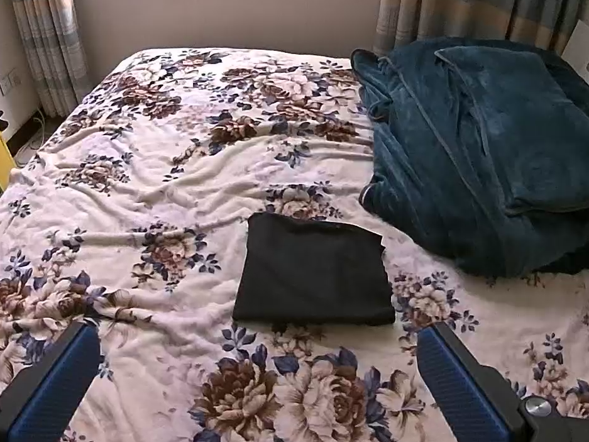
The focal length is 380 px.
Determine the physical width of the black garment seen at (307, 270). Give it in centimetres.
28.9 cm.
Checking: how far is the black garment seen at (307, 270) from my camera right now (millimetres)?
752 mm.
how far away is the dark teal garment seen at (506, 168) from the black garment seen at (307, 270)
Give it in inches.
20.6 in.
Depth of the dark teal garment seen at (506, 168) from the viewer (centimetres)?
75.4 cm.
